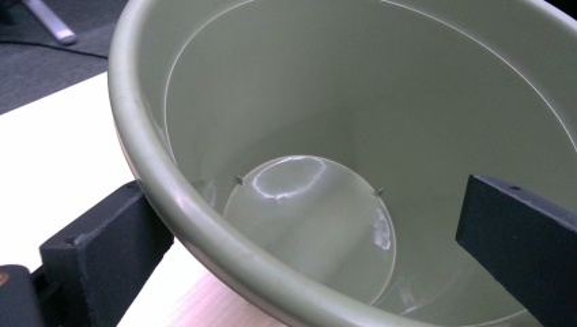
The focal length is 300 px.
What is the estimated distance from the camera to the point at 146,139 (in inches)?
2.85

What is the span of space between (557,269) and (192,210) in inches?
3.11

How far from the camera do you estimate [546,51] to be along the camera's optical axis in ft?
0.49

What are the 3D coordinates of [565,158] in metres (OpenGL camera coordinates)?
(0.132, 0.002, -0.140)

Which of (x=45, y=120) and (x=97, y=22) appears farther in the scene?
(x=97, y=22)

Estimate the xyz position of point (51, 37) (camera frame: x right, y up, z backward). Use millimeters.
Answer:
(-1102, 585, -1359)

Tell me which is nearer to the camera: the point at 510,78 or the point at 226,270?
the point at 226,270

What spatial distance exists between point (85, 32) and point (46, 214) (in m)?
1.54

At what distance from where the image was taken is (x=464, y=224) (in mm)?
85

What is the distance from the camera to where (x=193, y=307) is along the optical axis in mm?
232

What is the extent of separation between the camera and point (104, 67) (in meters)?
1.29

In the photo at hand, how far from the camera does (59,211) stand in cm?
26.0

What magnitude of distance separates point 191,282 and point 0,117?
0.27m

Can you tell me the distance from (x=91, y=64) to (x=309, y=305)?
1589mm

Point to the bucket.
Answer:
[293,184]

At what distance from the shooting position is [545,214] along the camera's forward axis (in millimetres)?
64

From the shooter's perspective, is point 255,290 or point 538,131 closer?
point 255,290

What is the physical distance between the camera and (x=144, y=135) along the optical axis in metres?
0.07
